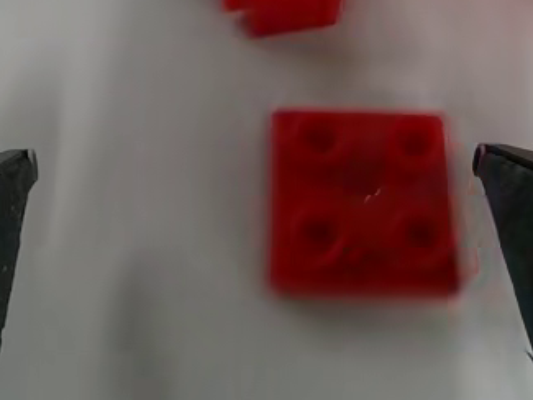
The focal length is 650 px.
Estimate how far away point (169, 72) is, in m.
0.139
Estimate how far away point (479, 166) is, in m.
0.109
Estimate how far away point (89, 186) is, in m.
0.129
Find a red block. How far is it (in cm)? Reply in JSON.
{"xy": [359, 194], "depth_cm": 11.1}
